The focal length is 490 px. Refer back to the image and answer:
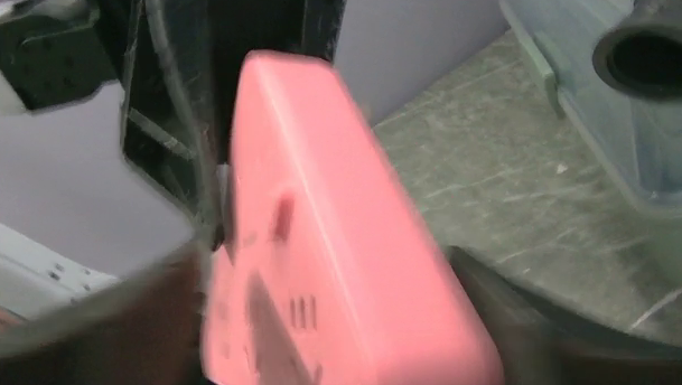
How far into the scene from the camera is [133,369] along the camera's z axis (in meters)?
0.09

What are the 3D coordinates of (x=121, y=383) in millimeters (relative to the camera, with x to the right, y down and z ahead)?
(-38, 33, 83)

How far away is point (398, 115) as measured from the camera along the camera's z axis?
779 mm

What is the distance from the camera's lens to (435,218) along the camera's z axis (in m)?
0.57

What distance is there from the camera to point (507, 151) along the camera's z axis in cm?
58.7

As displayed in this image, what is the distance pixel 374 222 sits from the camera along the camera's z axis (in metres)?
0.12

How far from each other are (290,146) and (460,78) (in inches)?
27.33

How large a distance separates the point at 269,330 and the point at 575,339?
9.7 centimetres

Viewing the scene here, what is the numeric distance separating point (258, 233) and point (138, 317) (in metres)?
0.05

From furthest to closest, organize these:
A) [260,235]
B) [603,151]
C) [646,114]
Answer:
1. [603,151]
2. [646,114]
3. [260,235]

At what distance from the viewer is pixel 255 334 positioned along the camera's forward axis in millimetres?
160

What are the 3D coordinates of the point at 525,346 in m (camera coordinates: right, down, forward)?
(0.028, 0.023, 0.072)

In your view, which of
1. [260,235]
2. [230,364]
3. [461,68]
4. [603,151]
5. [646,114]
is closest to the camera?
[260,235]

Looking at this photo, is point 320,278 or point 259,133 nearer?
point 320,278

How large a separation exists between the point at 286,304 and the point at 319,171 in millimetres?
43

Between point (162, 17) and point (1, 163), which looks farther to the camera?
point (1, 163)

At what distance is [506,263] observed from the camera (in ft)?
1.55

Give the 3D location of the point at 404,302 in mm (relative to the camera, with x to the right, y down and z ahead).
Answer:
(14, 25, 109)

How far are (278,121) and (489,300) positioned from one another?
71mm

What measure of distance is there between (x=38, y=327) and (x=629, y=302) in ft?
1.38

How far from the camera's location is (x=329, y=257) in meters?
0.12

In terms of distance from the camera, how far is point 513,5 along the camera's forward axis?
0.56 metres

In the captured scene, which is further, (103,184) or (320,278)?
(103,184)
